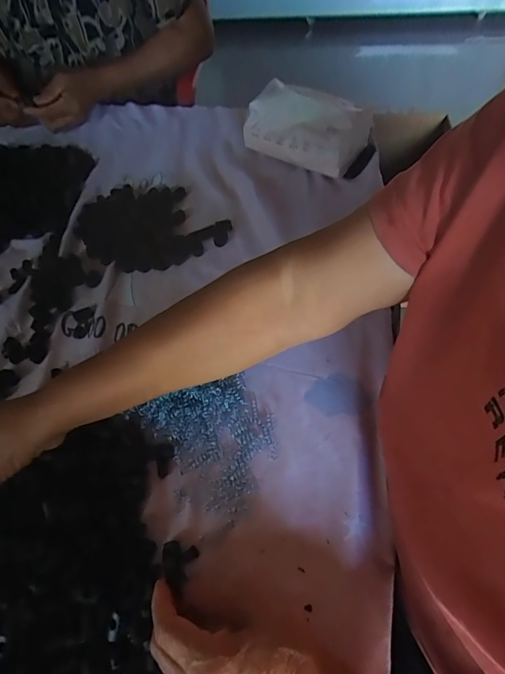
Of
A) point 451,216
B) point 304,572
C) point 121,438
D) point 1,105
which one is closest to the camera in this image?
point 451,216

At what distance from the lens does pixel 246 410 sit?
41.5 centimetres

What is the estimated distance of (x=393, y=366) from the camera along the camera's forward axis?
12.85 inches

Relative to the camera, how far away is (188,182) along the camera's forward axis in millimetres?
602

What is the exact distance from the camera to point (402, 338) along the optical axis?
31.3 cm

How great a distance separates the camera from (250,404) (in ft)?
1.378

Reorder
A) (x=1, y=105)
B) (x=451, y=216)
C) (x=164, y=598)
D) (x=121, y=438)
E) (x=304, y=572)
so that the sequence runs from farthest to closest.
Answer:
(x=1, y=105)
(x=121, y=438)
(x=304, y=572)
(x=164, y=598)
(x=451, y=216)

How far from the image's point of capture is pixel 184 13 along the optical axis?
2.301 feet

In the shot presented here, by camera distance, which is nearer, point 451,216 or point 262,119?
point 451,216

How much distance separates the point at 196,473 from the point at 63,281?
0.961 feet

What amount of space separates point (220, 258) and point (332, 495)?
314 mm

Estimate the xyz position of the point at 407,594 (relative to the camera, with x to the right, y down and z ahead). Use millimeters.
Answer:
(127, 211, 331)

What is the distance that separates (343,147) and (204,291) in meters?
0.324

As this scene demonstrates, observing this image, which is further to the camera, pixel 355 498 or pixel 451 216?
pixel 355 498

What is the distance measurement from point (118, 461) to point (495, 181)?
37.1cm

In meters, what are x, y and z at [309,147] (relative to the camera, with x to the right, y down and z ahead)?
(0.077, -0.255, 0.545)

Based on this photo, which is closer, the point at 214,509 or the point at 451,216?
the point at 451,216

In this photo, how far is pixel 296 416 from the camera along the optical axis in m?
0.413

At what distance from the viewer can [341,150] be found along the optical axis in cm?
53.3

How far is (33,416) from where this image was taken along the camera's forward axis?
12.55 inches

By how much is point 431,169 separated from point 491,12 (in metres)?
2.048

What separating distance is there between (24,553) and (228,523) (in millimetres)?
167

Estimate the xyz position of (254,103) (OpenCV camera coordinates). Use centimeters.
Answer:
(0.2, -32.7, 56.8)
